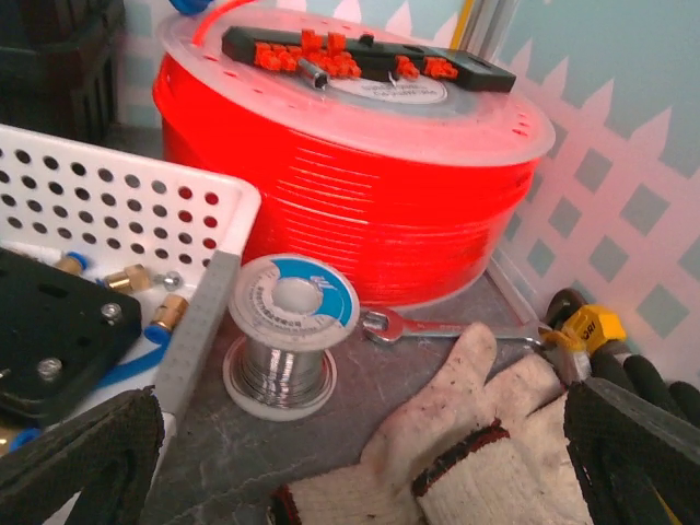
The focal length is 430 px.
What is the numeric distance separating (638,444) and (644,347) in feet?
1.022

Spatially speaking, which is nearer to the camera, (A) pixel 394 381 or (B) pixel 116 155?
(B) pixel 116 155

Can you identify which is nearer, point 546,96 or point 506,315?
point 506,315

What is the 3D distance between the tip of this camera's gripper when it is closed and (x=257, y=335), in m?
0.097

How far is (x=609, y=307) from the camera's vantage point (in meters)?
0.350

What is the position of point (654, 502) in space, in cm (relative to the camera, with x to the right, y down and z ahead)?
(5.6, 4.4, 7.7)

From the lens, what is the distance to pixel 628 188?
1.099 ft

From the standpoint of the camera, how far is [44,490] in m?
0.063

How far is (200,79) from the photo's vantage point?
23.4 cm

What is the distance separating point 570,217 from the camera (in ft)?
1.266

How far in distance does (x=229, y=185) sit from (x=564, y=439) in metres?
0.236

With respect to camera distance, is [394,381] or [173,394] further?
[394,381]

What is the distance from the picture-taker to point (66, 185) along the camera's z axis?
0.780 ft

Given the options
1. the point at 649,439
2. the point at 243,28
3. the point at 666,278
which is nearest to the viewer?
the point at 649,439

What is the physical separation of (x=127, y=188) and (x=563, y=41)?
403 mm

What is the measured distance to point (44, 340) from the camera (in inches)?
7.59

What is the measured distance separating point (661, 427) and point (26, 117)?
0.337m

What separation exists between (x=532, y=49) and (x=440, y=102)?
0.653 feet

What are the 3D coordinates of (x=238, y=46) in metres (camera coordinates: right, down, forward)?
(-0.069, -0.137, 0.269)

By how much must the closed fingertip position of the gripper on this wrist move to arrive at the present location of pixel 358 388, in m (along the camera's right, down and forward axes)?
(0.006, 0.042, 0.152)

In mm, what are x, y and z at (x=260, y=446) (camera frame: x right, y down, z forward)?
(-42, 92, 208)

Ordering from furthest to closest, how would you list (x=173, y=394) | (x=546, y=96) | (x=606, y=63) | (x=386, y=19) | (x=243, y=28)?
(x=386, y=19) → (x=546, y=96) → (x=606, y=63) → (x=243, y=28) → (x=173, y=394)

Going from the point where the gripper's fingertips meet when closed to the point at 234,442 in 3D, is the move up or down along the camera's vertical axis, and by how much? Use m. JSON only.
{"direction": "down", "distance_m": 0.056}

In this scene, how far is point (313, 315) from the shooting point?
20.1 cm

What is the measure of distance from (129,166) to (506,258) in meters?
0.381

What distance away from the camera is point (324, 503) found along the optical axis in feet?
0.600

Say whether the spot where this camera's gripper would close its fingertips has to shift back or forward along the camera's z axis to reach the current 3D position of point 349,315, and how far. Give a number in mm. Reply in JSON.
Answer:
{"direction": "forward", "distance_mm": 111}
